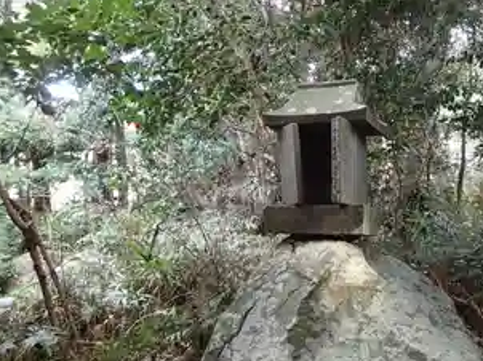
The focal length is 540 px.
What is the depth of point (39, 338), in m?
4.594
